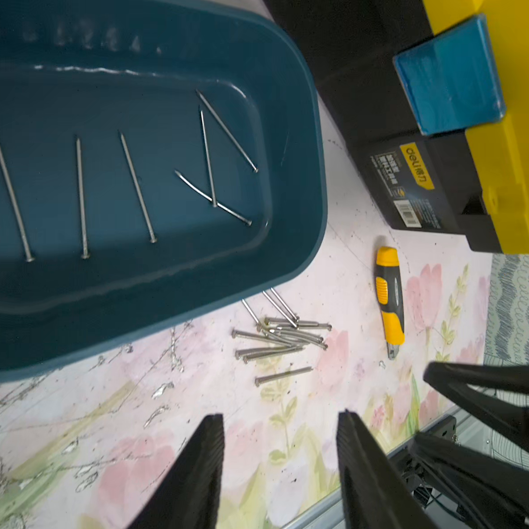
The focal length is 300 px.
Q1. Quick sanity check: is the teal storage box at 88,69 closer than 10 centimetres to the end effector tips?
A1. no

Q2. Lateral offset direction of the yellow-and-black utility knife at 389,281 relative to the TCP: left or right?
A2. right

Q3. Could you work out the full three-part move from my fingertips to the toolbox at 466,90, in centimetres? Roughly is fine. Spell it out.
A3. right thirteen centimetres; up nine centimetres; forward seventeen centimetres

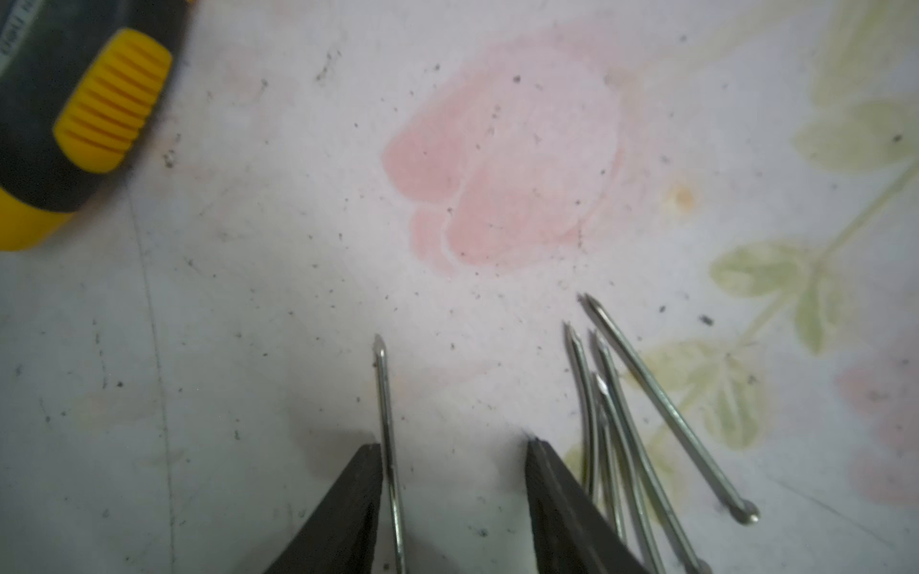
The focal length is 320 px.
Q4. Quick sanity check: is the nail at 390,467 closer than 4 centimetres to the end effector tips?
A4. yes

